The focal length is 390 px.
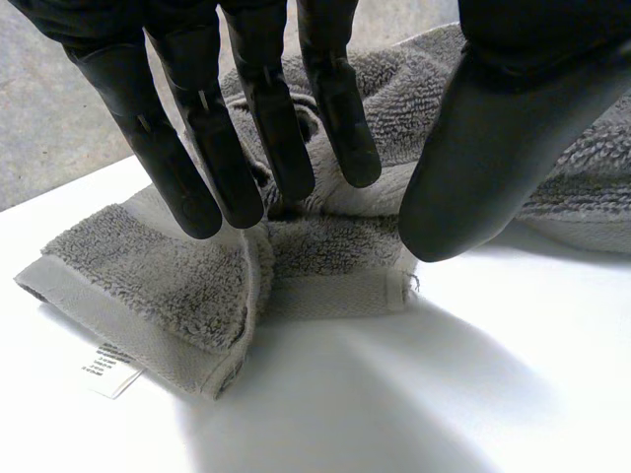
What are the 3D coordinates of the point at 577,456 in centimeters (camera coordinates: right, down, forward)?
(6.3, 5.2, 9.3)

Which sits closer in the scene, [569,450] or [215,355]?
[569,450]

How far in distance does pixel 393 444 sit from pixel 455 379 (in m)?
0.03

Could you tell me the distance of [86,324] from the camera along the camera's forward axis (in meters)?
0.17

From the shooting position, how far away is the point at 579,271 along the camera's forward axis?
13.9 centimetres

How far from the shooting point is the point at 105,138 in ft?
1.90

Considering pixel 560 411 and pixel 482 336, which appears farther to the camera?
pixel 482 336

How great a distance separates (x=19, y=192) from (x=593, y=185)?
65.9cm

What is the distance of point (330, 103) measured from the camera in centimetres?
14.3

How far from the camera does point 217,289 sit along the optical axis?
17.0cm

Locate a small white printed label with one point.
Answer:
(107,371)

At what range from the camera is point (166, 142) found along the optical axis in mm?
118

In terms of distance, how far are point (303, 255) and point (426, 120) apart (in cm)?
8.0

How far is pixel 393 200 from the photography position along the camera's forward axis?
165mm

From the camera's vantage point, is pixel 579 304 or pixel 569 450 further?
pixel 579 304

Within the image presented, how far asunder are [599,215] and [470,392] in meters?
0.07

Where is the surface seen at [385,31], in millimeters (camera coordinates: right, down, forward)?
(139, -425, 782)

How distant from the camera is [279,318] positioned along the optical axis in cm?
15.8
